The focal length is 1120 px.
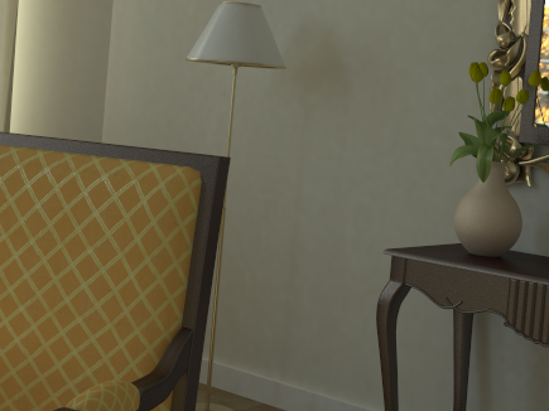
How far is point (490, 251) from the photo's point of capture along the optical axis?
3475 mm

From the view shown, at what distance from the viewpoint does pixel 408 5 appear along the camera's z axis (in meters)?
4.04

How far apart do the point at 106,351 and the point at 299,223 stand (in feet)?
7.58

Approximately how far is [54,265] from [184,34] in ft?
9.00

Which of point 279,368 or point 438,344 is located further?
point 279,368

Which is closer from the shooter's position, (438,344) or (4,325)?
(4,325)

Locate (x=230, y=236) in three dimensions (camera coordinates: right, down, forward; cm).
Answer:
(-18, 13, 464)

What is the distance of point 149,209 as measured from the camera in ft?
6.94

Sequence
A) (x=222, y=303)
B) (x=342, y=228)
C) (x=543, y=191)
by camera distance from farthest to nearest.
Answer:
(x=222, y=303), (x=342, y=228), (x=543, y=191)

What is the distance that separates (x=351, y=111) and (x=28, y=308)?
222cm

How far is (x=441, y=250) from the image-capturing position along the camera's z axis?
140 inches

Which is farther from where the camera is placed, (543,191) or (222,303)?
(222,303)

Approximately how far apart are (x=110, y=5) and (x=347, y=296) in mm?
1843

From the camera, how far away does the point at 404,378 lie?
13.4 feet

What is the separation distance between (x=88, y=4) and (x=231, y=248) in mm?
1373

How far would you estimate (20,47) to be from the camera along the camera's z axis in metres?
5.10

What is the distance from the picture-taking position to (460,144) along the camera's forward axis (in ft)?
12.8

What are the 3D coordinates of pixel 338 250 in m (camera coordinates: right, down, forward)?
(0.24, 0.17, 4.27)

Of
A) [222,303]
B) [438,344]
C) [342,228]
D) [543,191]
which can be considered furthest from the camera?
[222,303]

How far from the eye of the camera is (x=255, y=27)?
13.3ft

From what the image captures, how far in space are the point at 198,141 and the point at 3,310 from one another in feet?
8.43

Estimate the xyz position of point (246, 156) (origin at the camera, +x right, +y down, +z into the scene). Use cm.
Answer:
(-11, -20, 457)

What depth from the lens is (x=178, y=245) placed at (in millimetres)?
2098
